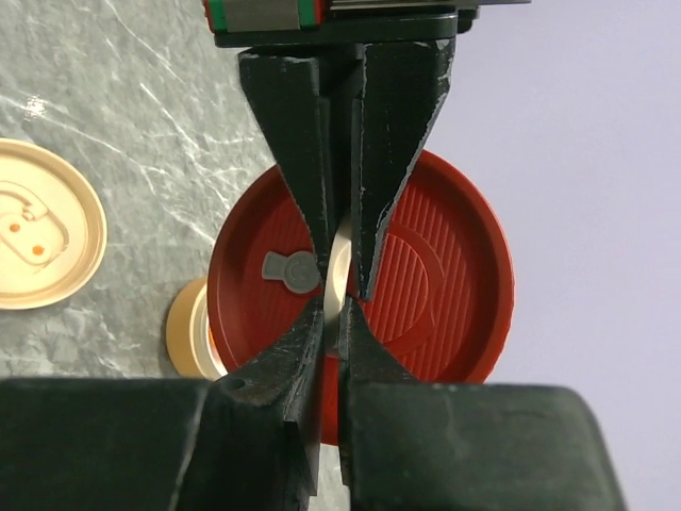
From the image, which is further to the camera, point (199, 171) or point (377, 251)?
point (199, 171)

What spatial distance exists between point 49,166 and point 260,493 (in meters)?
0.347

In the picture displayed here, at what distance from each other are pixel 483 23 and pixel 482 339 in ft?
1.913

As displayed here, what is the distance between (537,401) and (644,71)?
2.026 feet

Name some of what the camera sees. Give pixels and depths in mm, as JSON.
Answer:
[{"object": "thin pale strip", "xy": [342, 250], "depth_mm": 132}]

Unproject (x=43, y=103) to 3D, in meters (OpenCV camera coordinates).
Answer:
(-0.239, -0.117, 0.324)

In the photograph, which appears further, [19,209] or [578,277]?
[578,277]

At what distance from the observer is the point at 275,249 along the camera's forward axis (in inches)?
6.77

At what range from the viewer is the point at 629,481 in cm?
50.7

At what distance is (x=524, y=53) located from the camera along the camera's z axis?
56.1cm

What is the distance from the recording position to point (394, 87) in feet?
0.336

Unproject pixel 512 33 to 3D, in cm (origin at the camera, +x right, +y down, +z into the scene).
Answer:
(22.4, -30.1, 56.8)

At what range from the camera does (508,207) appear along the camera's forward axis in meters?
0.573

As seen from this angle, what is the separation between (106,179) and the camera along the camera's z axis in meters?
0.361

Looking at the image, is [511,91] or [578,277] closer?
[578,277]

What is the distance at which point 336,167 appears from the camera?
0.396 ft

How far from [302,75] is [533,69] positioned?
1.824ft

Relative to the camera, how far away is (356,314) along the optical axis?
0.124 m
